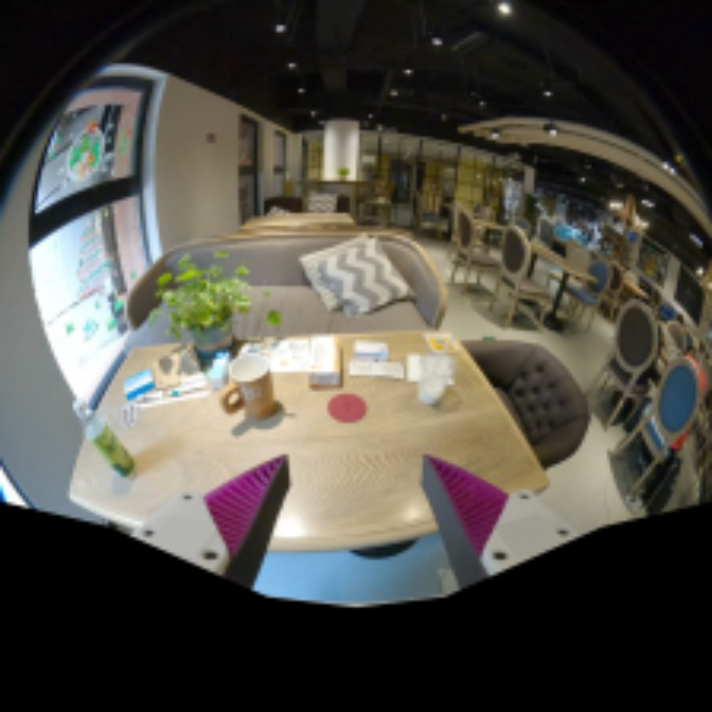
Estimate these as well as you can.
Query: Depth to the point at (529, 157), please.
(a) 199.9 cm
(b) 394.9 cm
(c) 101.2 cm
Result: b
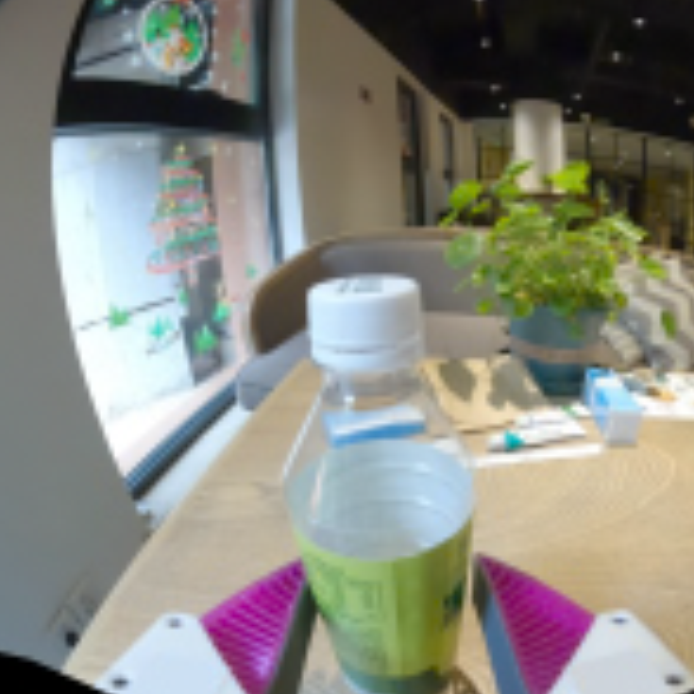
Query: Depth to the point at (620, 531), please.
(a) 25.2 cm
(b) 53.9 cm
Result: a
